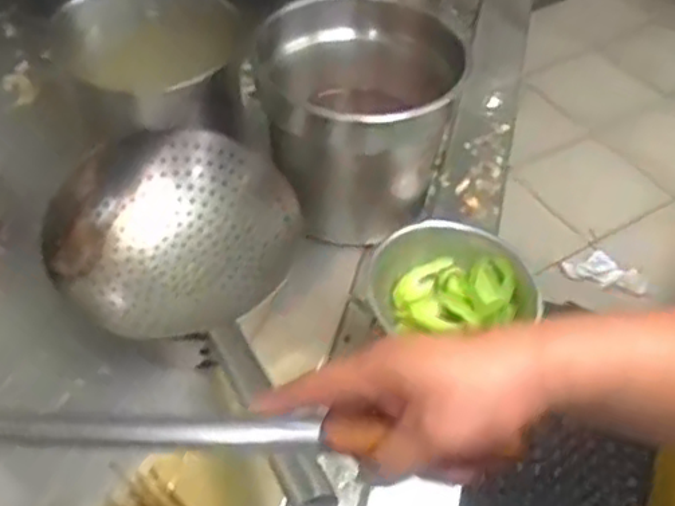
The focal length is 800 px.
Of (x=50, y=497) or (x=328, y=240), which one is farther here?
(x=328, y=240)

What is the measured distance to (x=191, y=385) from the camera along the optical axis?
83.7 centimetres

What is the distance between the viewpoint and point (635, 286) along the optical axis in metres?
1.958

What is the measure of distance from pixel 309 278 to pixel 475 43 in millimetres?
557

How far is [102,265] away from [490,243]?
0.417 m

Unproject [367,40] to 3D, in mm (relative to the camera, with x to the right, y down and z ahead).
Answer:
(36, -257, 955)

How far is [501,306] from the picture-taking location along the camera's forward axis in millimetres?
809

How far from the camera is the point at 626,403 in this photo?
16.16 inches

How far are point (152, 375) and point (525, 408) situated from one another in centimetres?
52.2

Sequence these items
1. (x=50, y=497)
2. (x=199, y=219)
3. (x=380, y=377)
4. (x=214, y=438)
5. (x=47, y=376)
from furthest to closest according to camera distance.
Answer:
1. (x=199, y=219)
2. (x=47, y=376)
3. (x=50, y=497)
4. (x=214, y=438)
5. (x=380, y=377)

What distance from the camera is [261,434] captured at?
45.2cm

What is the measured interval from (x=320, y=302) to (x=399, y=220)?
152 millimetres

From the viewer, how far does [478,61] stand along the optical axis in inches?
49.48

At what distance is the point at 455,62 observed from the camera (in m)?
0.951

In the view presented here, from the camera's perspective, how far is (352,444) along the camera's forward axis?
1.468ft

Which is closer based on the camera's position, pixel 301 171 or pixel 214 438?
pixel 214 438

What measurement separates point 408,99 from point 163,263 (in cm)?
37.5

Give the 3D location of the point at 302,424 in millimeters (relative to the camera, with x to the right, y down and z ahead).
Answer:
(-19, 96, 450)

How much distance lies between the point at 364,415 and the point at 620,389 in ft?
0.442

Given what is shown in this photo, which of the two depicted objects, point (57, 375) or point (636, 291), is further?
point (636, 291)

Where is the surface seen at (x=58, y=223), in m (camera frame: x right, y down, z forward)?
(-0.293, -0.031, 0.838)

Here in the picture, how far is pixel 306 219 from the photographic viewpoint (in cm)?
93.1

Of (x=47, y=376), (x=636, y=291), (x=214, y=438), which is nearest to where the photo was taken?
(x=214, y=438)
